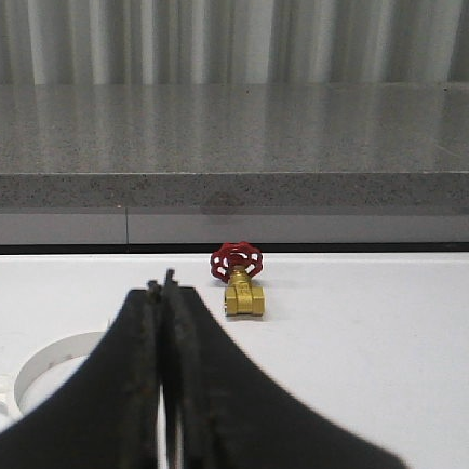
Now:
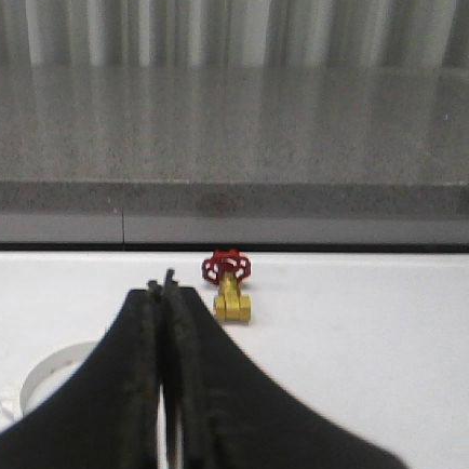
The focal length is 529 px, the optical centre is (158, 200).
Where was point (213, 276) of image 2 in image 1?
[222, 271]
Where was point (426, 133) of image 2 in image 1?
[437, 132]
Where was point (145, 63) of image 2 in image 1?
[148, 81]
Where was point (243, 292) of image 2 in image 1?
[255, 286]
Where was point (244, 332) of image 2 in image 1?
[257, 326]
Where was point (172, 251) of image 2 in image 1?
[177, 252]
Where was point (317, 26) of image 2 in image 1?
[319, 41]
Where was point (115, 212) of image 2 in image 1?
[118, 208]
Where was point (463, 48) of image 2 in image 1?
[467, 61]
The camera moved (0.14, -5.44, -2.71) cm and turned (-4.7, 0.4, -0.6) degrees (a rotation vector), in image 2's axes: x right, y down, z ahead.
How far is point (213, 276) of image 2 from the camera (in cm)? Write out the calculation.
Same point in image 1: (222, 271)
Lens distortion: small
With the camera's turn undone = (222, 271) rotated by (4.7, -0.4, 0.6) degrees = (217, 228)
Parallax in y = 228 − 276 = -48 px
Pixels from centre = 228 − 200 = 28 px
Depth = (focal length × move down − pixels from centre × move ahead) / parallax = (529 × (-5.44) − 28 × (-2.71)) / (-48) = (-2877.76 − (-75.88)) / (-48) = -2801.88 / (-48) = 58.4 cm
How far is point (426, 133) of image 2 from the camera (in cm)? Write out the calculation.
Same point in image 1: (437, 132)
Lens distortion: small
With the camera's turn undone = (437, 132) rotated by (4.7, -0.4, 0.6) degrees = (437, 91)
Parallax in y = 91 − 133 = -42 px
Pixels from centre = 91 − 200 = -109 px
Depth = (focal length × move down − pixels from centre × move ahead) / parallax = (529 × (-5.44) − (-109) × (-2.71)) / (-42) = (-2877.76 − 295.39) / (-42) = -3173.15 / (-42) = 75.6 cm
